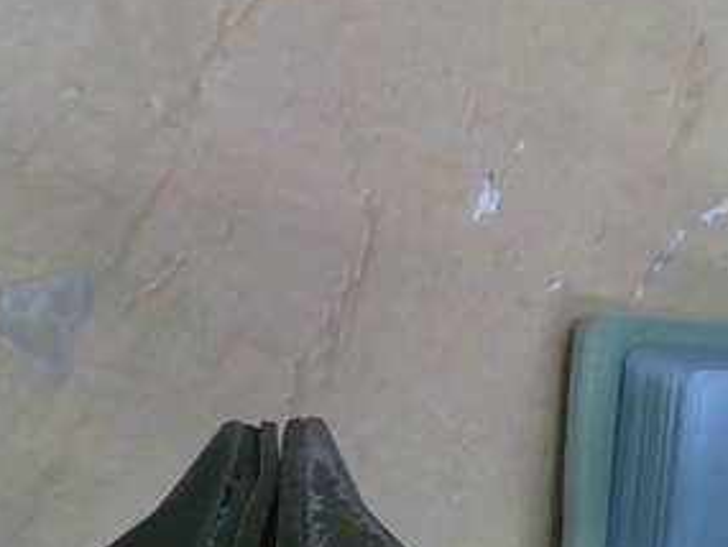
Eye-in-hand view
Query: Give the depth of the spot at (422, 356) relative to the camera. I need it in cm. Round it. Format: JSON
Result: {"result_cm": 21}
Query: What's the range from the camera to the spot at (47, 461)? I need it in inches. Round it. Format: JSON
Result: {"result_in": 7}
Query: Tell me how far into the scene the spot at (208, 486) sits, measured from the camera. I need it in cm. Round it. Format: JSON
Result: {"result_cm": 11}
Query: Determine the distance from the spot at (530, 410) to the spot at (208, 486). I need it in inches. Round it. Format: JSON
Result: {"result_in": 4}
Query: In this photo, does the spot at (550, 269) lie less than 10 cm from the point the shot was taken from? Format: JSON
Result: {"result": false}
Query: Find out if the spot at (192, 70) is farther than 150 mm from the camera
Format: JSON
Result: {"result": true}
